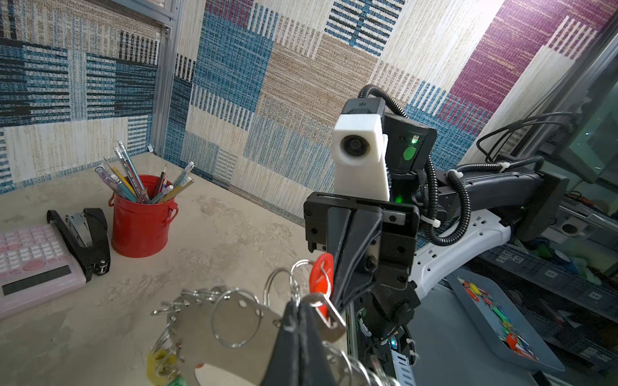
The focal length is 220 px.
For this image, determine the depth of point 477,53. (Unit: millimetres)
530
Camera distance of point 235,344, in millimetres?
107
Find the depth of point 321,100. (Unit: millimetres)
626
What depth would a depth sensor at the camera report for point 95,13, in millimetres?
459
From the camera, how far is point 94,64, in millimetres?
495
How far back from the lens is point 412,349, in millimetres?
470
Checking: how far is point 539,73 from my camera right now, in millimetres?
529
